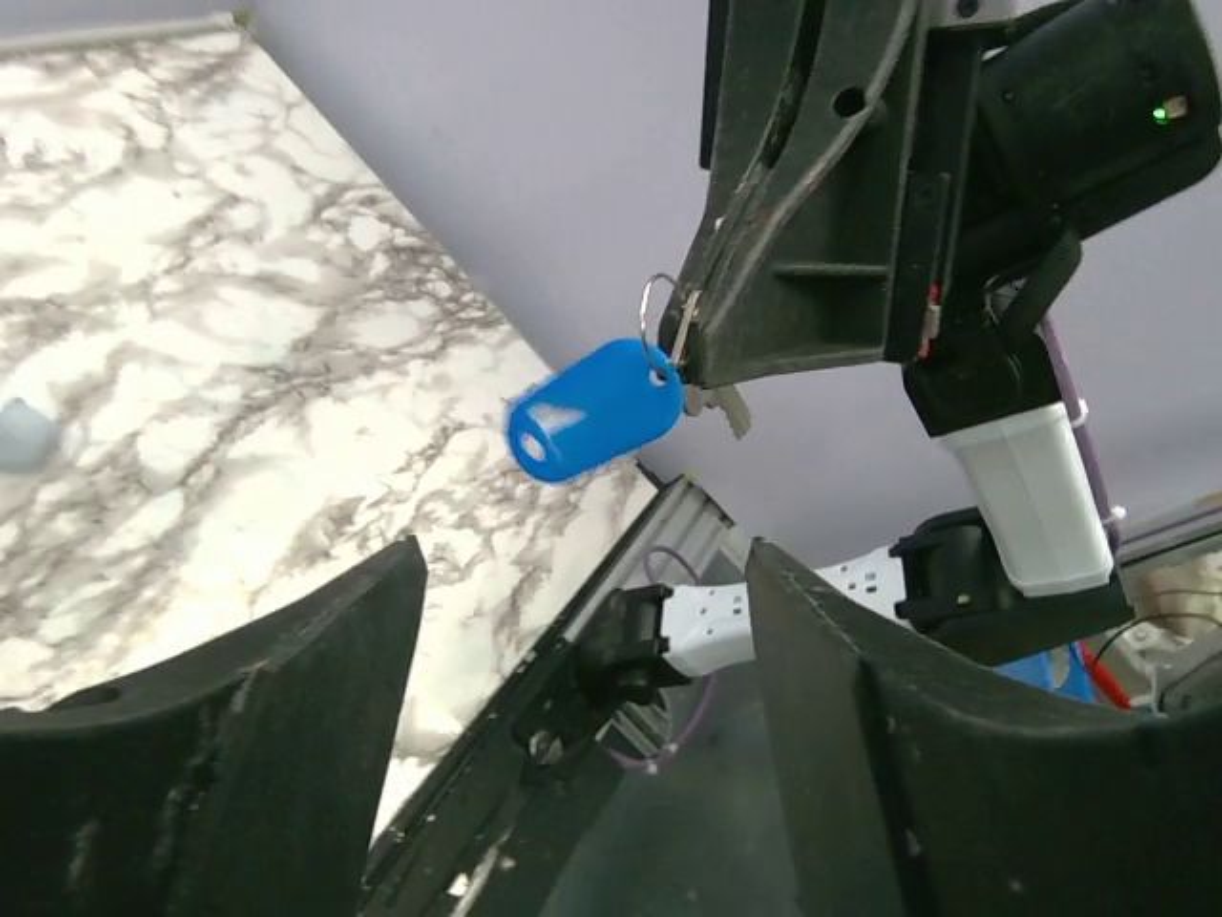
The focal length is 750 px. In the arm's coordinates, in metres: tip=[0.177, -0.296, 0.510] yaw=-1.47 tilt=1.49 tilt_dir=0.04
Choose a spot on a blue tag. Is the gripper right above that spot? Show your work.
Blue tag: pixel (617, 400)
Spot straight below the gripper: (169, 849)
Gap right in the picture ≈ -0.003 m
Gap up in the picture ≈ 0.028 m
Picture right, in the arm's axes = (cos(yaw), sin(yaw)) = (cos(-1.47), sin(-1.47)) = (0.101, -0.995)
Picture up, in the arm's axes = (-sin(yaw), cos(yaw)) = (0.995, 0.101)
Move = gap right × picture right + gap up × picture up = -0.003 × (0.101, -0.995) + 0.028 × (0.995, 0.101) = (0.028, 0.006) m
Target = tip + move = (0.177, -0.296) + (0.028, 0.006) = (0.205, -0.290) m
Distance to move = √(0.028² + 0.006²) = 0.029 m
Lined up (within 0.02 m)? 0.029 ≥ 0.02, so no
